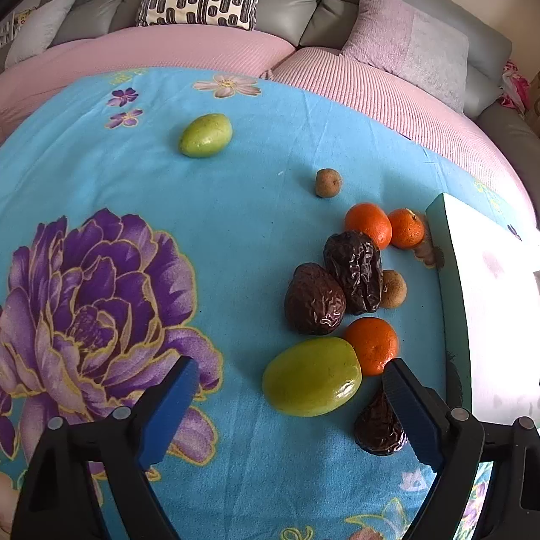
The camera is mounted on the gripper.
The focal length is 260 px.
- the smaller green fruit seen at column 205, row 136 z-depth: 181mm.
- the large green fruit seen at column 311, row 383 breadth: 49mm.
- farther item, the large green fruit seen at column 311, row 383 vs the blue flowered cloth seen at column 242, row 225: The blue flowered cloth.
